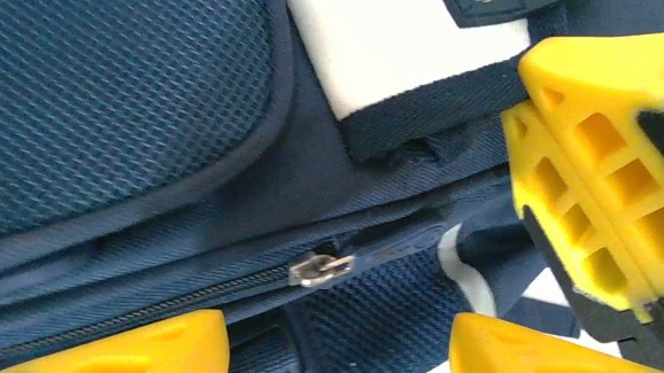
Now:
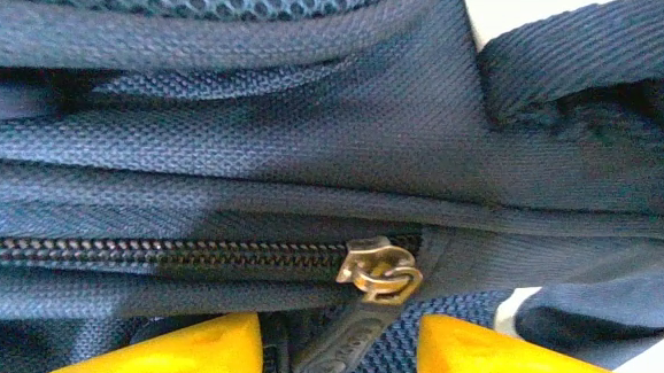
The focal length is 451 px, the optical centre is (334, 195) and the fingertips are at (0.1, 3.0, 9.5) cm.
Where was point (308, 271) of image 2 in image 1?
[271, 285]
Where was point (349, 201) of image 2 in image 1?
[276, 240]
